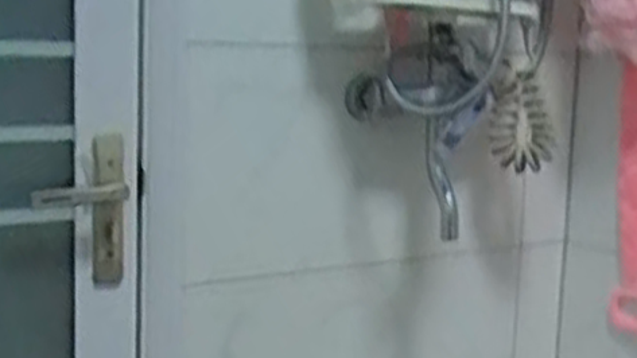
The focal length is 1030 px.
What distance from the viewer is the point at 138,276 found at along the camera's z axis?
1225mm

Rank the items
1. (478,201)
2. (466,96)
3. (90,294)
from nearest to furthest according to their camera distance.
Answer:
1. (90,294)
2. (466,96)
3. (478,201)

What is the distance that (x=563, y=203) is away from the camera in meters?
1.627

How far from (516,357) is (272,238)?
498 millimetres

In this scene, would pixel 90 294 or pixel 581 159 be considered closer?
pixel 90 294

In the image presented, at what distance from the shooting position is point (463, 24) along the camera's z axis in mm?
1342

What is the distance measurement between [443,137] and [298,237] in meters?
0.259

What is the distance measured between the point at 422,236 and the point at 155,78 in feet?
1.615

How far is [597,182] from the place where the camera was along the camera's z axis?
5.479 ft

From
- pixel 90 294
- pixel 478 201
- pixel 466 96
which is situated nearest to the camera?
pixel 90 294

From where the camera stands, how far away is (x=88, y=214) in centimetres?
120.1

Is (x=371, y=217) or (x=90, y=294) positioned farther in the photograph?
(x=371, y=217)

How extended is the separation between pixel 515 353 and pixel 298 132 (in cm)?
54.8

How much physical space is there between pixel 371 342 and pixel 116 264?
0.428 m

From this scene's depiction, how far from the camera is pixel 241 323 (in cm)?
134.4

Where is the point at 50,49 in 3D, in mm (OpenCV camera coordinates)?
(-330, -160, 1282)

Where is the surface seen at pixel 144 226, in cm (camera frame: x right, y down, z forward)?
(-20.5, 5.7, 122.0)

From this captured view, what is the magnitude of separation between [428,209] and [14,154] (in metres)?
0.589

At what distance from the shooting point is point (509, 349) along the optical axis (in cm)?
162.8

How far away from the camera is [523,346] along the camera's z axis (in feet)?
5.396

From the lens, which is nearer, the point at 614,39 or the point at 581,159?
the point at 614,39

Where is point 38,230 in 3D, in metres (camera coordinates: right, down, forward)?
(-0.314, 0.058, 1.163)

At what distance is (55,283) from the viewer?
118.6 cm
